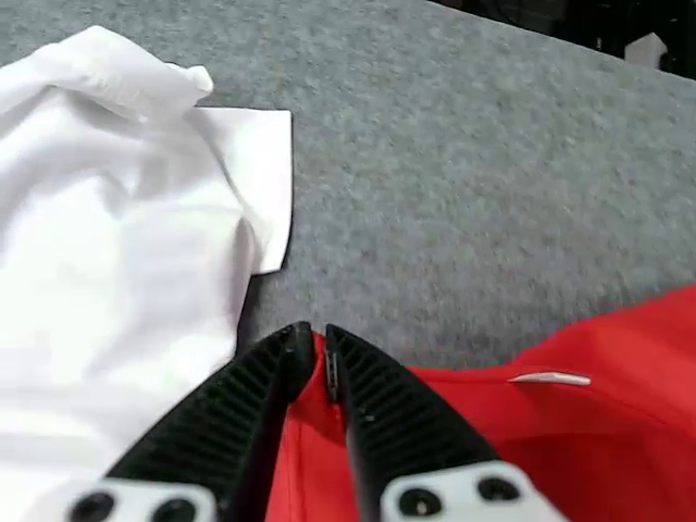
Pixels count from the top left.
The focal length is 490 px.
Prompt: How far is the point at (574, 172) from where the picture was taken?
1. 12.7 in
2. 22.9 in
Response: 1.

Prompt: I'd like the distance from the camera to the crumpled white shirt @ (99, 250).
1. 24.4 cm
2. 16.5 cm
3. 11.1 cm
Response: 1.

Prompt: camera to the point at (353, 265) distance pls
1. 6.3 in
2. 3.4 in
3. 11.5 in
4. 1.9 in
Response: 3.

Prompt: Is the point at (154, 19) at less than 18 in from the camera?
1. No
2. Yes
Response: 2.

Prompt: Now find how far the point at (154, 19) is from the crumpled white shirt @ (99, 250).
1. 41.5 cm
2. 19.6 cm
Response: 2.

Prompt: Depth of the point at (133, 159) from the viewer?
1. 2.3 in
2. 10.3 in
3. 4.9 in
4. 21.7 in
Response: 2.

